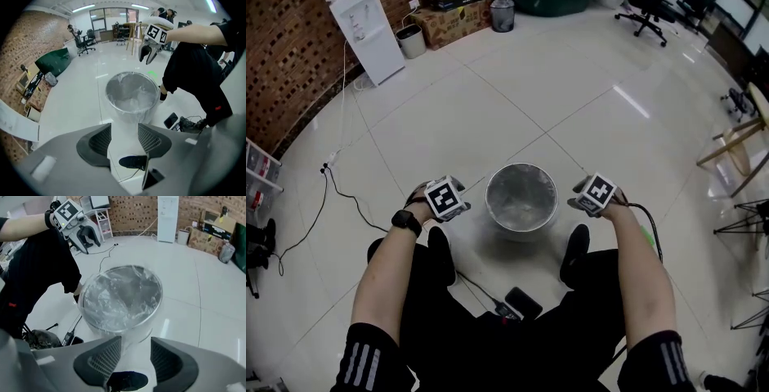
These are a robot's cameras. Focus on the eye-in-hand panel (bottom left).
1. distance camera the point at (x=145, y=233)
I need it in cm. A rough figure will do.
156 cm.
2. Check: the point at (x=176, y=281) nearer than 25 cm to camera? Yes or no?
No.
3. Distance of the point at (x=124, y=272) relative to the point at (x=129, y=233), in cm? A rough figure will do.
203 cm.
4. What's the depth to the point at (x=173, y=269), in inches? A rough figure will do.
27 in.
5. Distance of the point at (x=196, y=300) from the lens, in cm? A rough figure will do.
43 cm.
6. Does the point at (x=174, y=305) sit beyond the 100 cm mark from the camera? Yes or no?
No.
